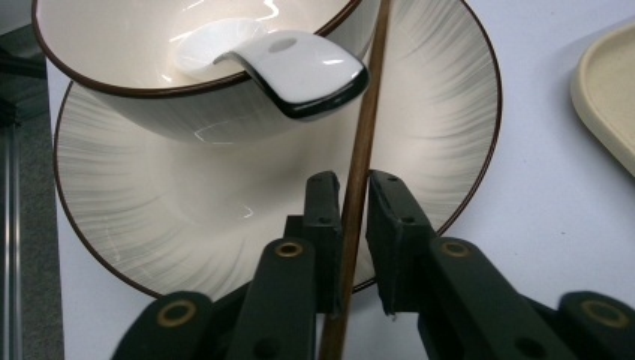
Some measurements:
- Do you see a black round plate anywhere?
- No
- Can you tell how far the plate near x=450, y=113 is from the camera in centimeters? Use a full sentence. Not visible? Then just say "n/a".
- The camera sees the plate near x=450, y=113 at a depth of 13.6 centimetres.
